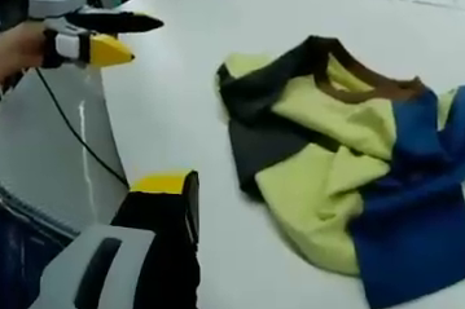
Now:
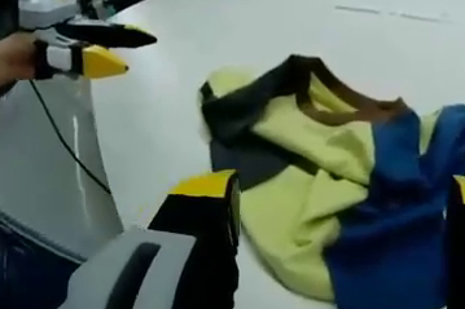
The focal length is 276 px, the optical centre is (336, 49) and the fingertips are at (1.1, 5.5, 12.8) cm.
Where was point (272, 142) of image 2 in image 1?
[292, 121]
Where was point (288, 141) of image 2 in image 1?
[307, 119]
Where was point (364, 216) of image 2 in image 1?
[386, 190]
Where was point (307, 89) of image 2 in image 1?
[325, 70]
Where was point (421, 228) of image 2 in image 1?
[442, 199]
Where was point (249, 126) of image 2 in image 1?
[268, 105]
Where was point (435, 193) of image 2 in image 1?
[455, 166]
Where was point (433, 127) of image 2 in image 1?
[450, 105]
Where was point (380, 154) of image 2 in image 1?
[401, 129]
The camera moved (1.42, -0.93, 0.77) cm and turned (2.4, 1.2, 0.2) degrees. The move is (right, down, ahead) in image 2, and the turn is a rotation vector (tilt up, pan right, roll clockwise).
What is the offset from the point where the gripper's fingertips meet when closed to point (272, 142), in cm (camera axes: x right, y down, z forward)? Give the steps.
Match in image 1: (292, 121)
Lens distortion: too large to triangulate
Depth ≈ 27.0 cm
Right of the camera ≈ -6.7 cm
Down from the camera ≈ 9.7 cm
From the fingertips = (right, down, depth) - fingertips = (-6.7, 9.7, 27.0) - (1.1, 5.5, 12.8) = (-7.8, 4.2, 14.2) cm
Between the fingers? no
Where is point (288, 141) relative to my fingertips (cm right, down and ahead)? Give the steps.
Match in image 1: (307, 119)
Lens distortion: too large to triangulate
Depth ≈ 25.8 cm
Right of the camera ≈ -4.8 cm
Down from the camera ≈ 9.0 cm
From the fingertips = (right, down, depth) - fingertips = (-4.8, 9.0, 25.8) - (1.1, 5.5, 12.8) = (-5.9, 3.5, 13.0) cm
Between the fingers? no
